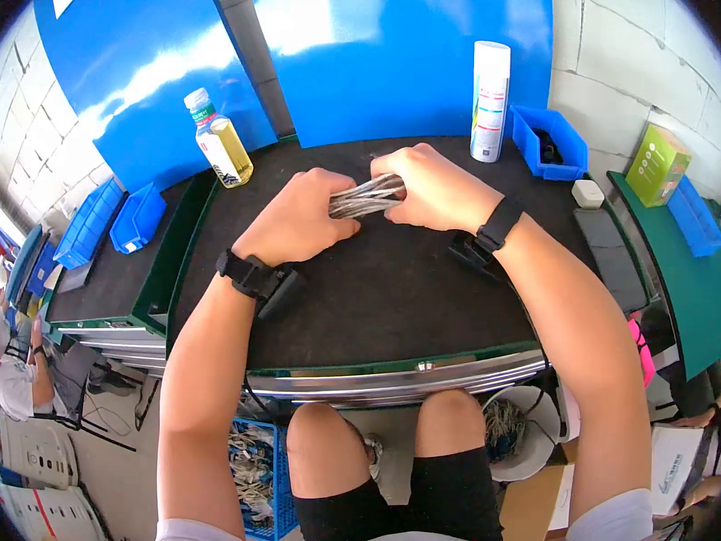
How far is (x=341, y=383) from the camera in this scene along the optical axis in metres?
0.44

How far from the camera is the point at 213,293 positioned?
9.30 inches

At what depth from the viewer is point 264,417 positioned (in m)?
0.88

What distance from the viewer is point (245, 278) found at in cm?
23.7

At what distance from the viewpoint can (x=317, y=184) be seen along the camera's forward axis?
26.6 centimetres

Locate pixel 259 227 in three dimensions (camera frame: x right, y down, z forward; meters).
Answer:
(-0.098, -0.042, 0.253)

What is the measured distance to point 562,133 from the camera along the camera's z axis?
0.34 meters

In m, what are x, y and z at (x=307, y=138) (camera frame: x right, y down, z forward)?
(-0.101, -0.252, 0.482)

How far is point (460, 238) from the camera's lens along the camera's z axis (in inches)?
11.13

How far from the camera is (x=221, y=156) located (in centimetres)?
41.7

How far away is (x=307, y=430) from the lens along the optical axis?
1.486ft

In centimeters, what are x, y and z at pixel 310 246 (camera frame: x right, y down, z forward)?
(-5.0, -2.4, 27.1)
